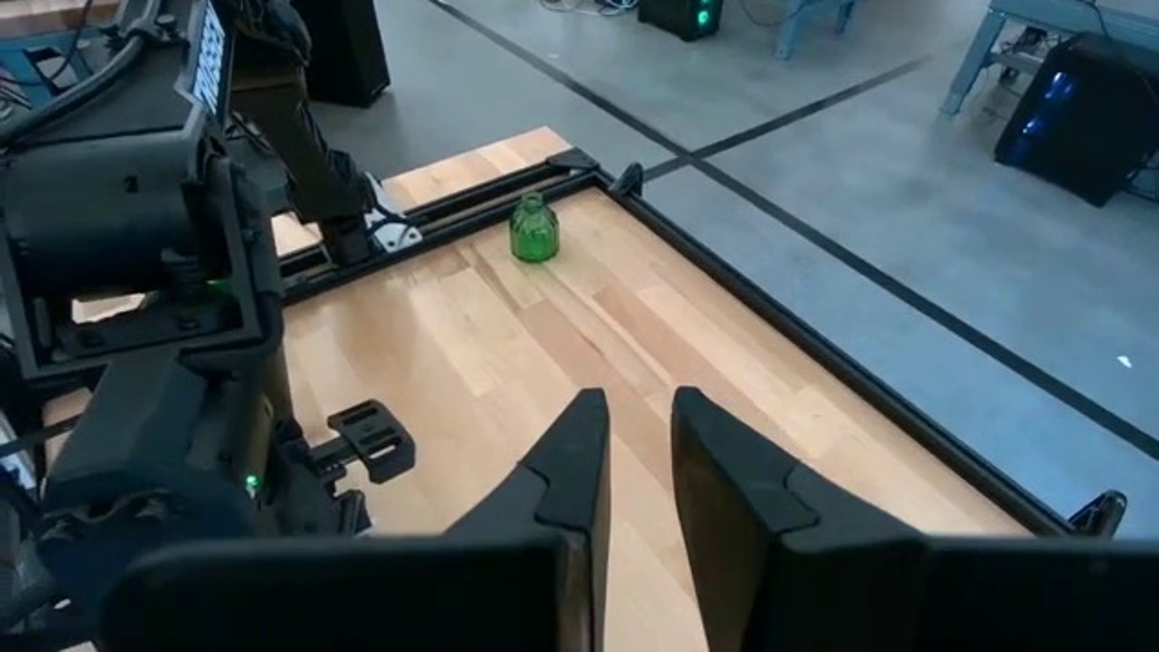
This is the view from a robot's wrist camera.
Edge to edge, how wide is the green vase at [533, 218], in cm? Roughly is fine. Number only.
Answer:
6
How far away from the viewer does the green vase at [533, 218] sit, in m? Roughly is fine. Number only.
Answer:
0.74
